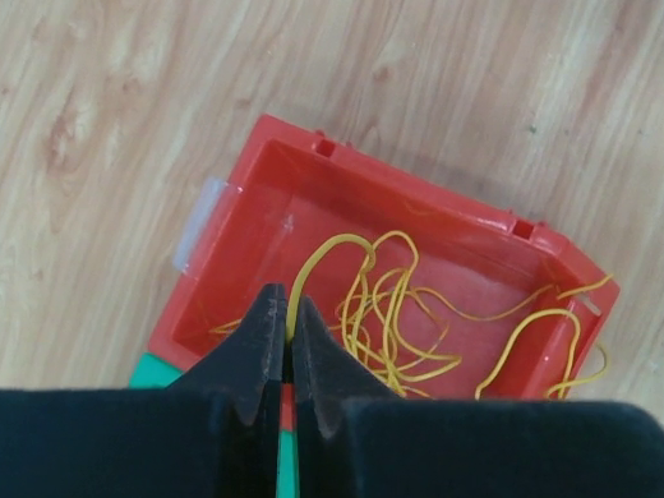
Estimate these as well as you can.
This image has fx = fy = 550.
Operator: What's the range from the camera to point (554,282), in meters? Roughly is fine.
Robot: Approximately 0.26 m
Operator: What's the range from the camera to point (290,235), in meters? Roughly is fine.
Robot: Approximately 0.31 m
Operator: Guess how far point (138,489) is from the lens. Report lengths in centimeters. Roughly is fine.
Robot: Approximately 3 cm
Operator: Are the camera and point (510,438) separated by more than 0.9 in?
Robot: Yes
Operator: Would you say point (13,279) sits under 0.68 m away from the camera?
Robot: Yes
